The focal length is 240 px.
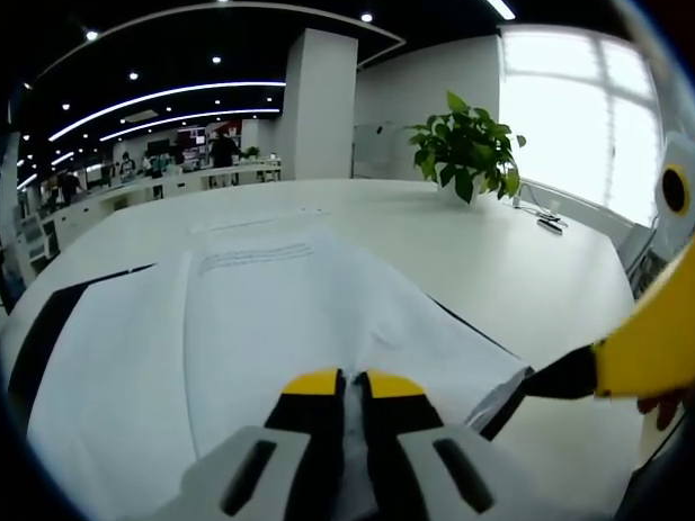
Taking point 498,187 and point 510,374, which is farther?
point 498,187

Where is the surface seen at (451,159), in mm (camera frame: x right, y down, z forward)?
(297, -294, 593)

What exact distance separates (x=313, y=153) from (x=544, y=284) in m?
2.739

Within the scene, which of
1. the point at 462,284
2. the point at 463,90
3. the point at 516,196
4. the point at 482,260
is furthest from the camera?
the point at 463,90

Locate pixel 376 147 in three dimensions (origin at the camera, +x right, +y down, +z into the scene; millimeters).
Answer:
(408, -1599, 3081)

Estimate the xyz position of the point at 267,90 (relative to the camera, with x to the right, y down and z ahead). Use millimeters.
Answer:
(-2033, -4272, 4588)

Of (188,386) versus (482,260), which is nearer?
(188,386)

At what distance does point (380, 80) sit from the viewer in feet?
9.543

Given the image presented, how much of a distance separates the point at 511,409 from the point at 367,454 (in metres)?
0.091

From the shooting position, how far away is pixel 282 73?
11.984 feet

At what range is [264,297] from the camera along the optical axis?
17.9cm

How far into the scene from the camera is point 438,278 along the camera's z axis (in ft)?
0.793

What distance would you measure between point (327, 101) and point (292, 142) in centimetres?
65.1

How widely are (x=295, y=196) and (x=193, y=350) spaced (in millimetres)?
566

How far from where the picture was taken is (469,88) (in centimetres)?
181.7

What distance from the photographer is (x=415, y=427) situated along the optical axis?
0.061 meters

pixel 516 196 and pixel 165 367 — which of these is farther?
pixel 516 196

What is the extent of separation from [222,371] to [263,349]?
0.096 feet

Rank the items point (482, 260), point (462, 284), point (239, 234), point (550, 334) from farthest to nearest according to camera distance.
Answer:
point (239, 234) → point (482, 260) → point (462, 284) → point (550, 334)

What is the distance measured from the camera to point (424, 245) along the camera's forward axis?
0.326 m

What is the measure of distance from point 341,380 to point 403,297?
10.1cm

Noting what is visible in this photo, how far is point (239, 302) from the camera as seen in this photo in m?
0.169

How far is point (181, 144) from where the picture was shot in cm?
346.7
